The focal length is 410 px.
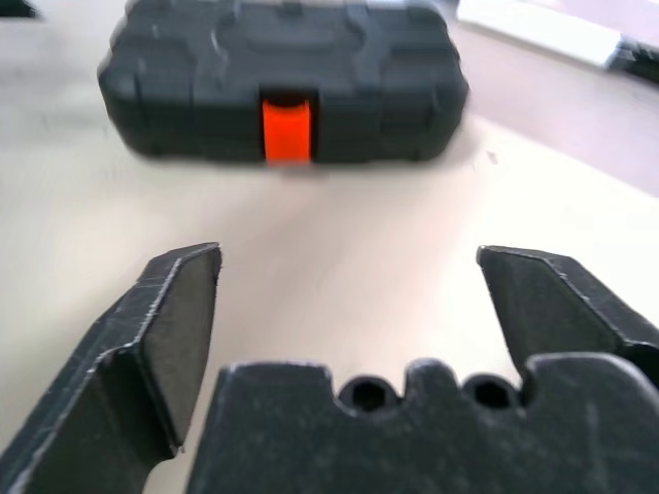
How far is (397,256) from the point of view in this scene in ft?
0.699

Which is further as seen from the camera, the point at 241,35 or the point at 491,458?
the point at 241,35

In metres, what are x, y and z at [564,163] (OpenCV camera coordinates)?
(0.157, -0.054, 0.262)

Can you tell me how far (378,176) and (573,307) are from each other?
0.187 m

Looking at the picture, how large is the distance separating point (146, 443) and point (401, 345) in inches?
5.39

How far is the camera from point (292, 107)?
0.753 ft

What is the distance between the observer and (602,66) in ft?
1.100

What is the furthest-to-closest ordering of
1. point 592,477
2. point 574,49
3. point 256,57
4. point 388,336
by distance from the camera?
point 574,49 > point 256,57 > point 388,336 > point 592,477

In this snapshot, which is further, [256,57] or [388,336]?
[256,57]

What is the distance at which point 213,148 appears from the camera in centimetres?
24.4

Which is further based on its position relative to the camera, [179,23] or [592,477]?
[179,23]

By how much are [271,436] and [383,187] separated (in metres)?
0.206

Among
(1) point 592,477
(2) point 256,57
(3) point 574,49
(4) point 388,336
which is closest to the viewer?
(1) point 592,477

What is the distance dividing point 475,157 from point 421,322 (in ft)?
0.412

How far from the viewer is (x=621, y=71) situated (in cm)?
32.5

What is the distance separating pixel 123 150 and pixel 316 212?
0.439 ft

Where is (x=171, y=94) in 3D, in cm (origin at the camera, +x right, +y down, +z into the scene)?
(-8.6, -8.5, 22.6)

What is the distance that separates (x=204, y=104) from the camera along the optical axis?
8.90 inches

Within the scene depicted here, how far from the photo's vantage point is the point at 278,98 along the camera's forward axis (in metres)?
0.227

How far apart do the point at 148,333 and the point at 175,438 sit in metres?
0.020

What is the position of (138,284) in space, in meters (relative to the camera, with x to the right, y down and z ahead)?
(-0.033, 0.007, 0.071)

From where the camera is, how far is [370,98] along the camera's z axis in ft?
0.747

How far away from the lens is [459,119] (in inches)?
9.77
